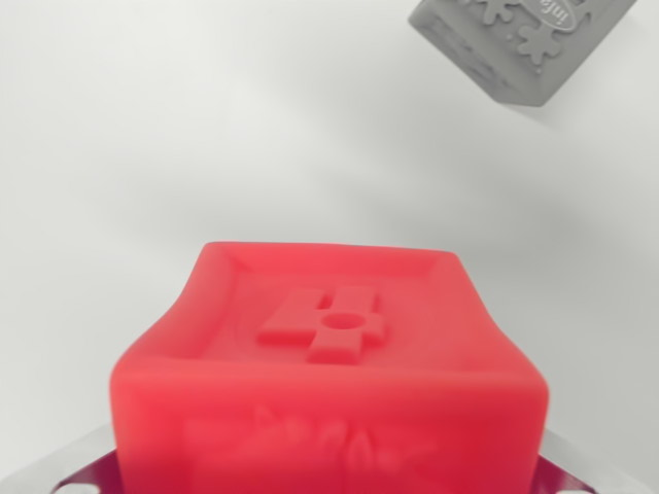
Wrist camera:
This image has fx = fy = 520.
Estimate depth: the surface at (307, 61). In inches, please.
9.0in
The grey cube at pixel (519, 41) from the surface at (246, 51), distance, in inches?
4.5in
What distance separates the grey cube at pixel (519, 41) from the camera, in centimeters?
18.1cm
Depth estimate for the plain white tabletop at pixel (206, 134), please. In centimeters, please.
23.9cm
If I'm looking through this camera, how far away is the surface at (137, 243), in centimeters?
25.4cm
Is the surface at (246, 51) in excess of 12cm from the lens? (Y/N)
Y
